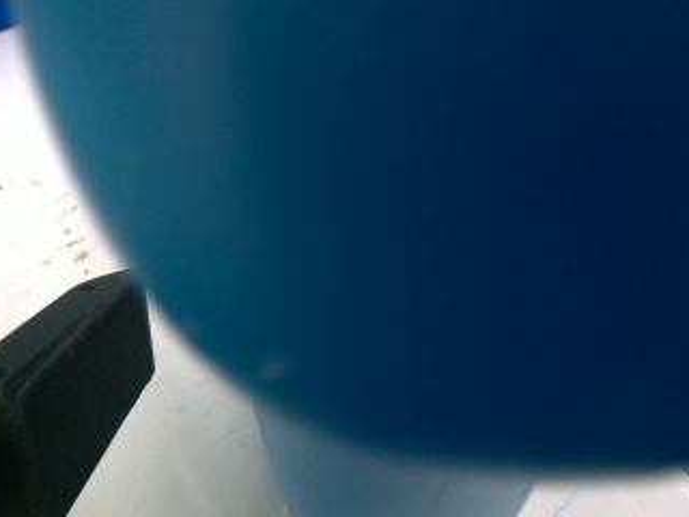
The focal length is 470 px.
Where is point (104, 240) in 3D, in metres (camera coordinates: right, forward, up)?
(-0.110, 0.211, 0.008)

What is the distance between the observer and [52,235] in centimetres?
21.3

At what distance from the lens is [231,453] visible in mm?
152

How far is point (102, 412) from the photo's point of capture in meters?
0.075

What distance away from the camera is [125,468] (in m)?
0.149

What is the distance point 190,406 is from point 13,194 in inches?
6.20

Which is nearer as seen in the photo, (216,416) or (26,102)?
(216,416)

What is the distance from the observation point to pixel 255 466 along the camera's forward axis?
0.491 feet

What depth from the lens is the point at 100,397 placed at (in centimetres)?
7.5

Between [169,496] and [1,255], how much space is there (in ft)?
0.464

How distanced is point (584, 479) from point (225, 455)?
0.371ft

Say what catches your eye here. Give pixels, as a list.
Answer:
- bottle (453,216)

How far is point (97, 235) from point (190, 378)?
9.1cm

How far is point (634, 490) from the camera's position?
0.475ft

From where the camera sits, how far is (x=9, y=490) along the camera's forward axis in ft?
0.196

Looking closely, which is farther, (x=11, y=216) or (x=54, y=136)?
(x=54, y=136)

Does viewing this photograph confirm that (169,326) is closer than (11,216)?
Yes

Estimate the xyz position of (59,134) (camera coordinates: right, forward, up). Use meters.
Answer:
(-0.164, 0.261, 0.071)
